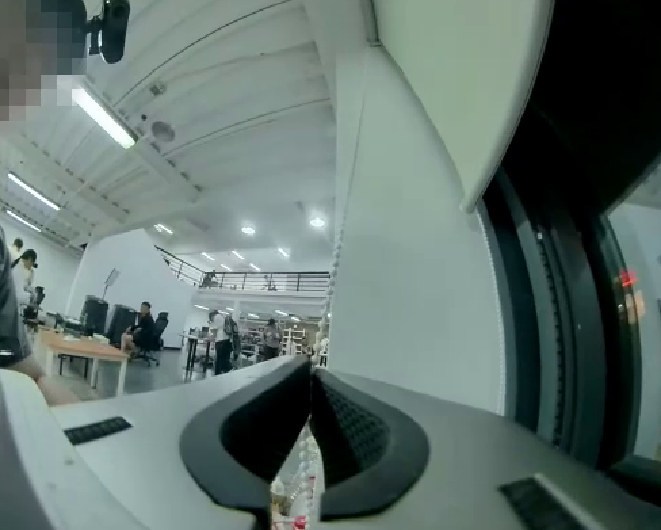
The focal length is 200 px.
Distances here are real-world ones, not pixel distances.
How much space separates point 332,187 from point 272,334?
10.886 ft

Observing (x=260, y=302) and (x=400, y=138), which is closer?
(x=400, y=138)

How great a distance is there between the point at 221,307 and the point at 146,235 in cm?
233.6

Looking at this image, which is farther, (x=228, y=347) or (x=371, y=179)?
(x=228, y=347)

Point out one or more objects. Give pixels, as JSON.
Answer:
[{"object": "chain", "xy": [335, 258]}]

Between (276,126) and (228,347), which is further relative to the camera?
(228,347)

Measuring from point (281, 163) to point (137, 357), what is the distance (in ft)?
12.918

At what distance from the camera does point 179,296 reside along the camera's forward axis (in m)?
3.822

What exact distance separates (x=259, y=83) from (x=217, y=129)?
1.805 feet

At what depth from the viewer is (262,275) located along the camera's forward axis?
405.4 centimetres

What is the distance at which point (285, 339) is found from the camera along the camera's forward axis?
406.7 cm

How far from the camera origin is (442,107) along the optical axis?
27.9cm

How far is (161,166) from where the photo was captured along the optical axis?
151.3 centimetres

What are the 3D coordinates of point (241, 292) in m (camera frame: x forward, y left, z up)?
(4.142, 1.912, -0.596)

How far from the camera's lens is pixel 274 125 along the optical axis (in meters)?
1.326

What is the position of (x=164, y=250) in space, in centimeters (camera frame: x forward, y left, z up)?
(358.0, 356.1, 31.5)

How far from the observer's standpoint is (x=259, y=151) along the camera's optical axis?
155.0 cm

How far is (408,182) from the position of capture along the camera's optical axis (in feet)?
1.108
